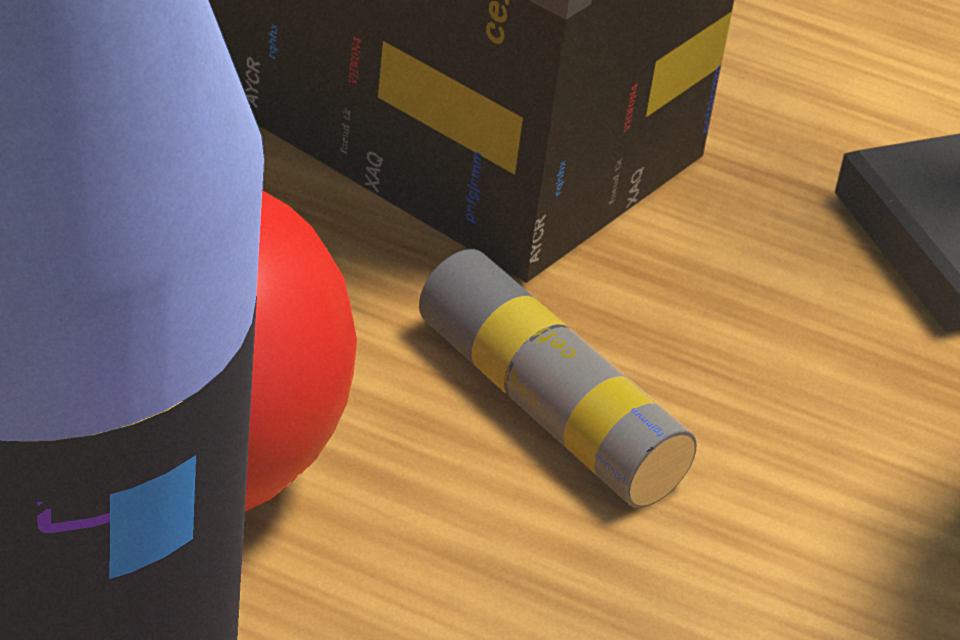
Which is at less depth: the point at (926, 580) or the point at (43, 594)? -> The point at (43, 594).
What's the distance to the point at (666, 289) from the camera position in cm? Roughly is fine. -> 52cm.
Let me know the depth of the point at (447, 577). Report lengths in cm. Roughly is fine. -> 45cm.
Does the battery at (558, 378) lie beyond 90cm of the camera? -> No.
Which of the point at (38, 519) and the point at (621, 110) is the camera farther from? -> The point at (621, 110).
